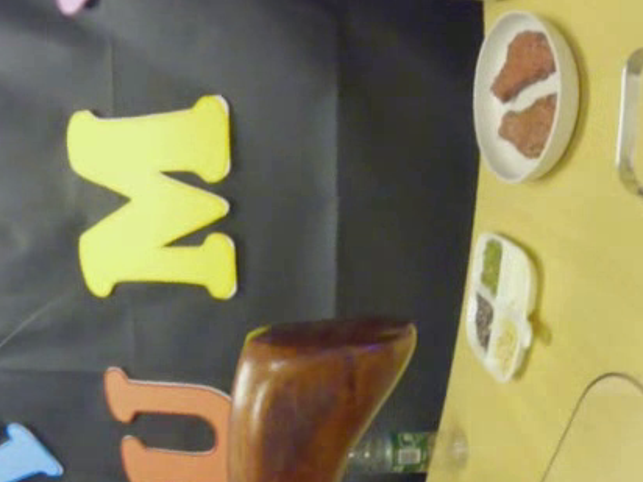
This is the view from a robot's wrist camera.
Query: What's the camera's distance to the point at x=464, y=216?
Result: The camera is 31.2 in from the point at x=464, y=216.
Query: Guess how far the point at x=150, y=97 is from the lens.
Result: Roughly 30.1 in from the viewpoint.
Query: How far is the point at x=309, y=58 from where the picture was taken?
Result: It's about 29.1 in away.
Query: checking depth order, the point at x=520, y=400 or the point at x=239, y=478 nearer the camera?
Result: The point at x=239, y=478, I think.
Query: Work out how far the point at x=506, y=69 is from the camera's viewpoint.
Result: 21.0 in.
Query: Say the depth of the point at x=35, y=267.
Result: Somewhere near 32.1 in.
